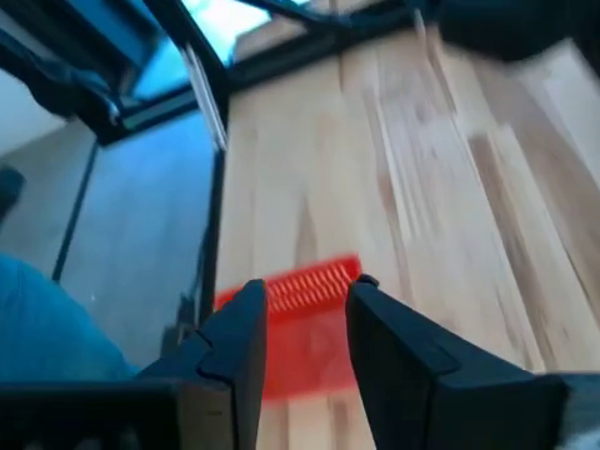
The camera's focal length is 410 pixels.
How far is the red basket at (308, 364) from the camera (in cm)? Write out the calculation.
Real size ≈ 12.2 cm
Opposite edges: (310, 392), (313, 265)
Size in the image = √((313 − 310)² + (392 − 265)²) = 127 px
Depth = focal length × real size / size in the image = 410 × 12.2 / 127 = 39.4 cm
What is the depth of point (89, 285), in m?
1.799
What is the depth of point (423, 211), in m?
0.421
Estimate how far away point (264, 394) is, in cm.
40.3
